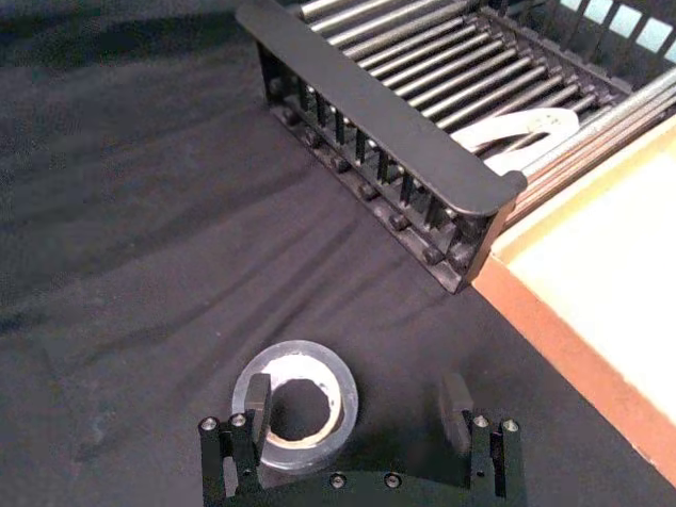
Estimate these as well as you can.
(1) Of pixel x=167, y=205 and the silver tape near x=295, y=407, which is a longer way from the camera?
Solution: Pixel x=167, y=205 is further away.
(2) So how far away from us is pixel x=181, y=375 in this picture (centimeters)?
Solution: Approximately 23.0 cm.
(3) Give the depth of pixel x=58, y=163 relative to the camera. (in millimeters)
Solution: Close to 326 mm.
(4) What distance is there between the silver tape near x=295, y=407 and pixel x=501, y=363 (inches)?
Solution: Straight line: 4.5 in.
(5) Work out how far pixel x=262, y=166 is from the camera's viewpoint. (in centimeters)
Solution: It's roughly 31.6 cm from the lens.
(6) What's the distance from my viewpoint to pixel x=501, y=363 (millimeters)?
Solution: It's 227 mm away.
